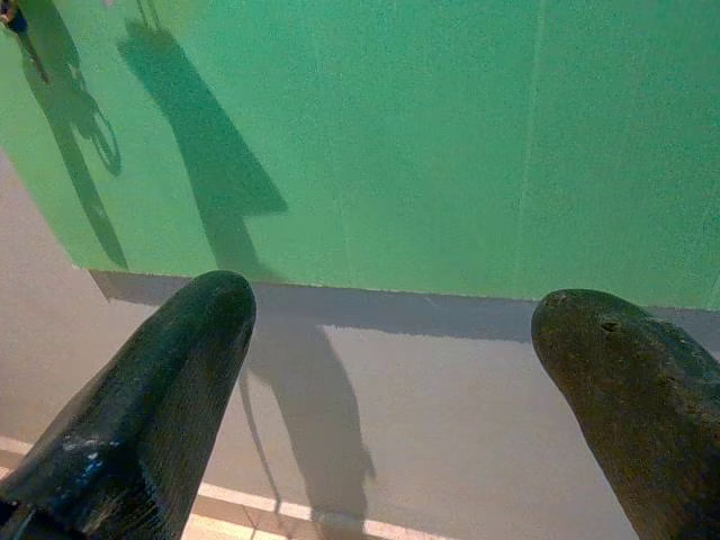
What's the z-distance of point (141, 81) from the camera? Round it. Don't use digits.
Thirty centimetres.
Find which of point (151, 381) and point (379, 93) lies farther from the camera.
Point (379, 93).
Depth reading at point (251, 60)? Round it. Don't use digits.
Twenty-seven centimetres.
